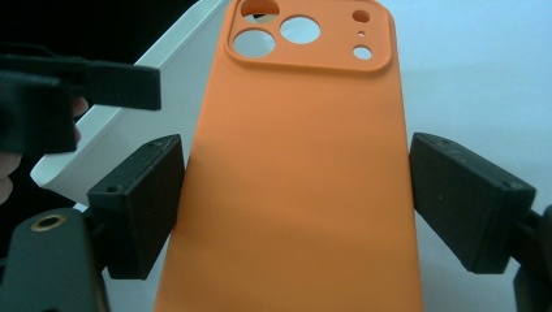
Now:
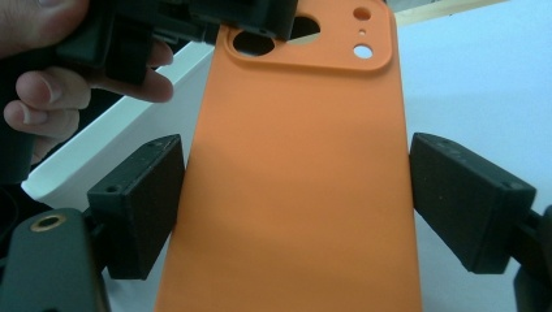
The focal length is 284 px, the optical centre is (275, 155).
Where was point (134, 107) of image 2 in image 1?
hidden
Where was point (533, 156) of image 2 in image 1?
[492, 120]
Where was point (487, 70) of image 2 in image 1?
[464, 32]
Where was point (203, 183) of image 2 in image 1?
moved
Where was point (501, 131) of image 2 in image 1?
[467, 96]
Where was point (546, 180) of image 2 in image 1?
[499, 142]
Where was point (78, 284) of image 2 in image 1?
on the gripper
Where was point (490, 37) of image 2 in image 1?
out of view
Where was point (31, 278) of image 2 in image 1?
on the gripper
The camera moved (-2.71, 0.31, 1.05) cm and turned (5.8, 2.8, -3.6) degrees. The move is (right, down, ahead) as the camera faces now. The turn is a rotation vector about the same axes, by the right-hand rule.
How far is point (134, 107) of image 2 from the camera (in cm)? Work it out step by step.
Match in image 1: hidden, so can't triangulate
Depth by eye ≈ 31.3 cm
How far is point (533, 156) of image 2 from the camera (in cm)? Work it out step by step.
Match in image 1: (492, 120)
Lens distortion: small
Without the rotation = (492, 120) rotated by (-5.8, -2.8, 3.6) degrees = (471, 162)
Disparity in x = 471 - 533 = -62 px
Pixels from centre = 471 - 275 = 196 px
Depth = (focal length × move right - pixels from centre × move ahead) / disparity = (284 × (-2.71) - 196 × 1.05) / (-62) = (-769.64 - 205.8) / (-62) = -975.44 / (-62) = 15.7 cm
